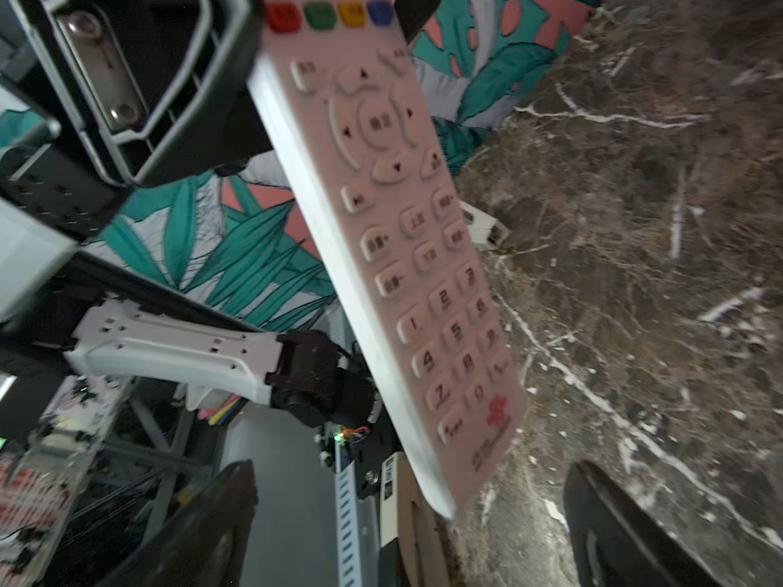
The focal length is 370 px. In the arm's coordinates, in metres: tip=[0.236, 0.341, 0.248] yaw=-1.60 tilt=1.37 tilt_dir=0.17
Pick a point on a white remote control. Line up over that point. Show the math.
White remote control: at (339, 101)
Going straight down, the gripper lands at: (465, 504)
Offset right in the image ~ 0.036 m (as if seen from straight overhead; perspective puts the point's pixel left of the landing spot)
Offset up in the image ~ 0.058 m
Image right, in the arm's axes = (cos(yaw), sin(yaw)) = (cos(-1.60), sin(-1.60)) = (-0.029, -1.000)
Image up, in the arm's axes = (-sin(yaw), cos(yaw)) = (1.000, -0.029)
Move = offset right * image right + offset up * image up = 0.036 * (-0.029, -1.000) + 0.058 * (1.000, -0.029) = (0.057, -0.038) m
New position = tip + move = (0.236, 0.341) + (0.057, -0.038) = (0.293, 0.303) m
Distance to move = sqrt(0.057**2 + (-0.038)**2) = 0.069 m
Lined up already (within 0.02 m)? 0.069 >= 0.02, so no
